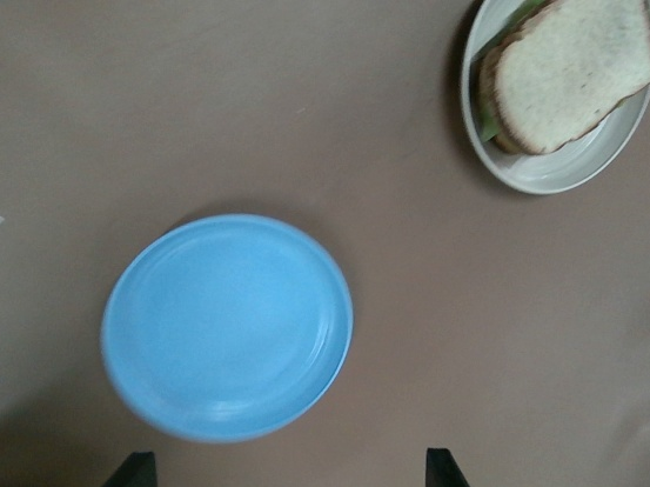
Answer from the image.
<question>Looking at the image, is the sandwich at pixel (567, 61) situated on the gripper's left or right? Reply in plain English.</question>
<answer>In this image, the sandwich at pixel (567, 61) sits on the gripper's right.</answer>
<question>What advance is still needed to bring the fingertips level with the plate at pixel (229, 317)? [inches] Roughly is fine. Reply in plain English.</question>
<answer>Ignoring sideways offset, the plate at pixel (229, 317) is ahead of the fingertips along the tool axis by 9in.</answer>
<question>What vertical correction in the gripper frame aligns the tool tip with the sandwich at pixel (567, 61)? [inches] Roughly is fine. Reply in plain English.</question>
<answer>The TCP, moving up or down in the gripper's frame to center on the sandwich at pixel (567, 61), needs to go 9in up.</answer>
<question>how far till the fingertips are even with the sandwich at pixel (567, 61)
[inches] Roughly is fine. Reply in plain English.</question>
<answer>Along where the gripper points, the separation between its tips and the sandwich at pixel (567, 61) is 8in.</answer>
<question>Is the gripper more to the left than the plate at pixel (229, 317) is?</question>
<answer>no</answer>
